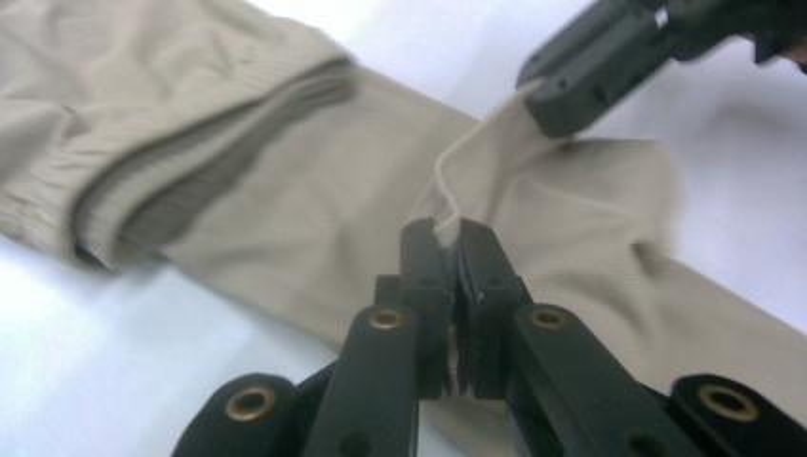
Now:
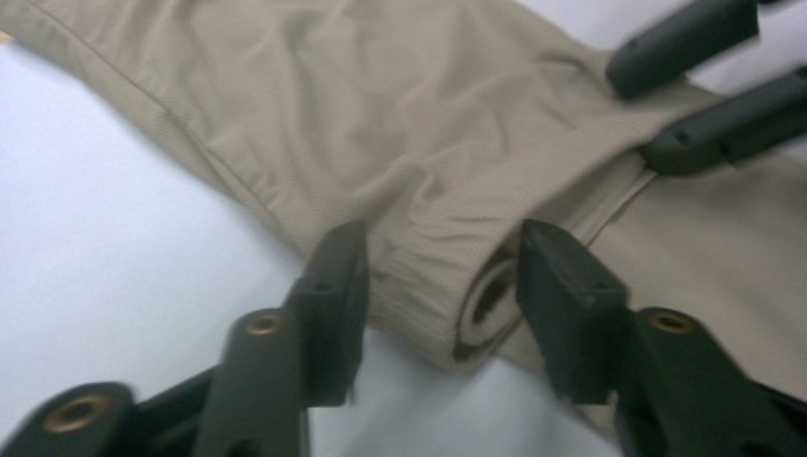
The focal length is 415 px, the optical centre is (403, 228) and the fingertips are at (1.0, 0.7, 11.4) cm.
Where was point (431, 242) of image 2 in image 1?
[56, 171]
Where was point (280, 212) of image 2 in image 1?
out of view
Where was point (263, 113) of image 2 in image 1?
out of view
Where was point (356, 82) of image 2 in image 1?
[41, 52]
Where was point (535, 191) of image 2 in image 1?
[151, 130]
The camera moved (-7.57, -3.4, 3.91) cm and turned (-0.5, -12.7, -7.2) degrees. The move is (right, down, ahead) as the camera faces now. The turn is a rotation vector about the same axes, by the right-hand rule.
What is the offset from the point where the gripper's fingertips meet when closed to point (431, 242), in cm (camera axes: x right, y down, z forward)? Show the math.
In image 1: (56, 171)
Lens distortion: small
With the camera's turn undone = (56, 171) rotated by (0.5, 12.7, 7.2) degrees = (197, 143)
Disparity in x = 197 - 431 = -234 px
Pixels from centre = 197 - 403 = -206 px
Depth = (focal length * move right - pixels from centre * move ahead) / disparity = (415 * (-7.57) - (-206) * 3.91) / (-234) = (-3141.55 - (-805.46)) / (-234) = -2336.09 / (-234) = 10.0 cm
Right of the camera = (x - centre x) * depth / focal length = (431 - 403) * 10.0 / 415 = 0.7 cm
Down from the camera = (y - centre y) * depth / focal length = (242 - 228) * 10.0 / 415 = 0.3 cm
From the fingertips = (right, down, depth) - fingertips = (0.7, 0.3, 10.0) - (1.0, 0.7, 11.4) = (-0.3, -0.4, -1.4) cm
Would the fingertips close on that exact spot? yes
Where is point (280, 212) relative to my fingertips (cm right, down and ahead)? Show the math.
In image 1: out of view, so can't triangulate
Depth ≈ 12.2 cm
Right of the camera = (x - centre x) * depth / focal length = (280 - 403) * 12.2 / 415 = -3.6 cm
Down from the camera = (y - centre y) * depth / focal length = (212 - 228) * 12.2 / 415 = -0.5 cm
From the fingertips = (right, down, depth) - fingertips = (-3.6, -0.5, 12.2) - (1.0, 0.7, 11.4) = (-4.6, -1.2, 0.8) cm
Would the fingertips close on that exact spot? maybe
